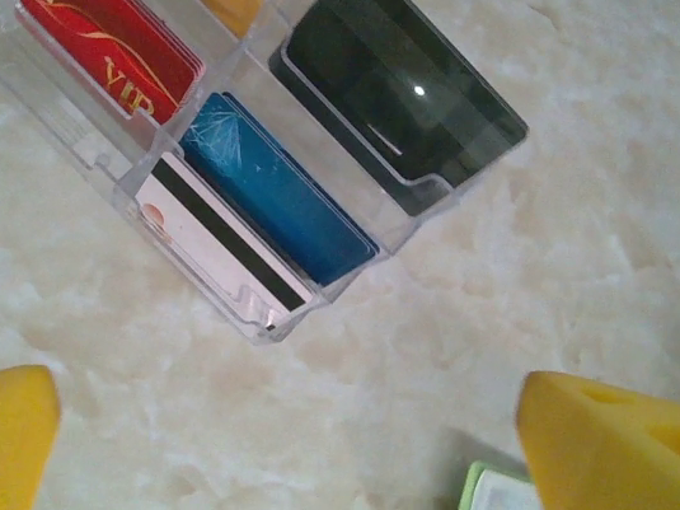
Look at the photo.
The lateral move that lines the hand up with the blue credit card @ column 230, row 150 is 2.2 centimeters to the left.
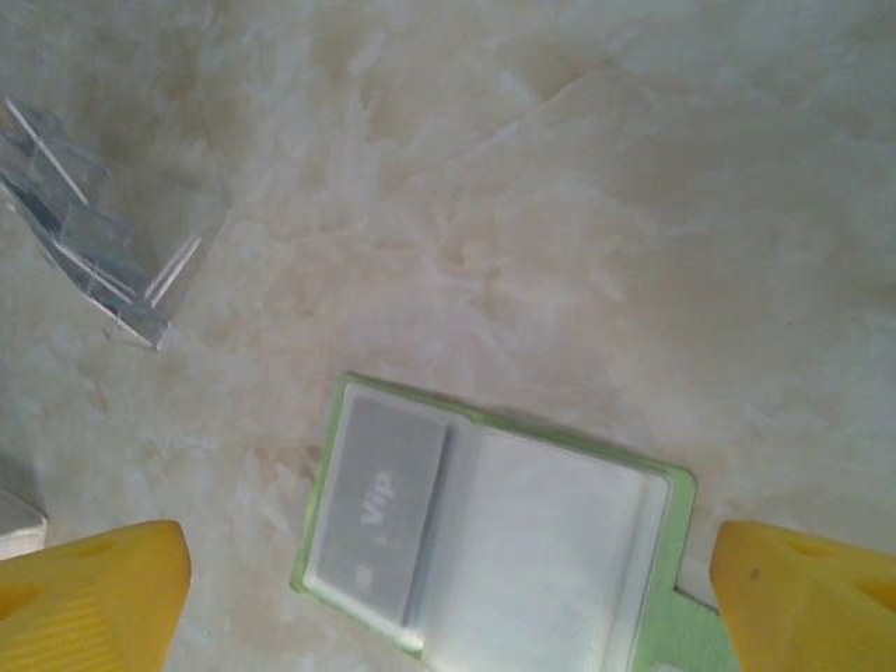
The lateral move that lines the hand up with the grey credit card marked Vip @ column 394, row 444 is 2.3 centimeters to the left.
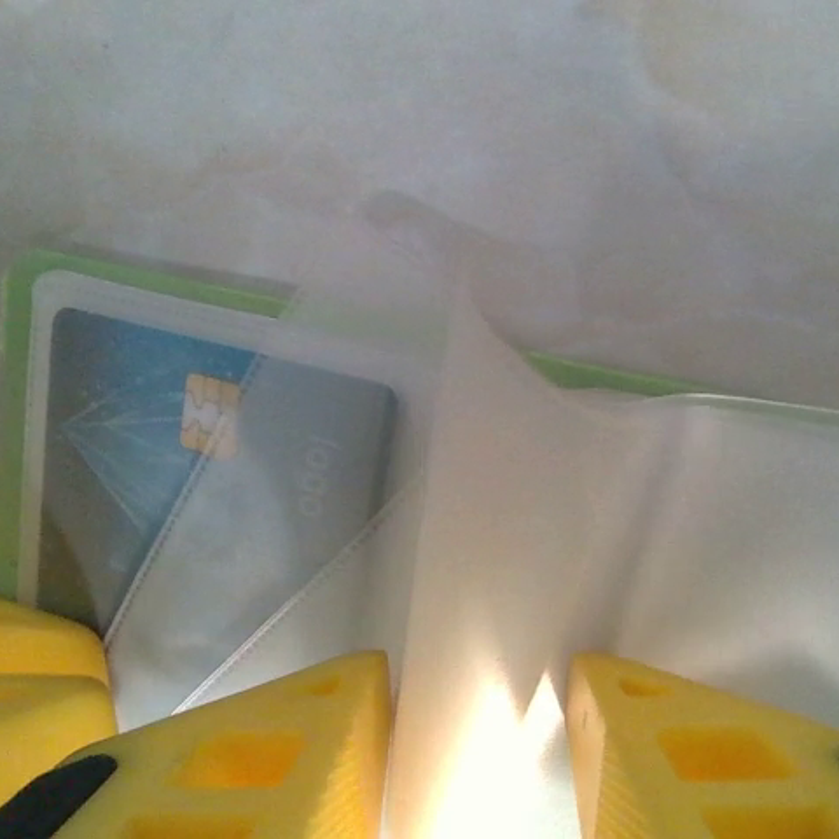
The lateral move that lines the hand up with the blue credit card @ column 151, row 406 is 5.0 centimeters to the left.
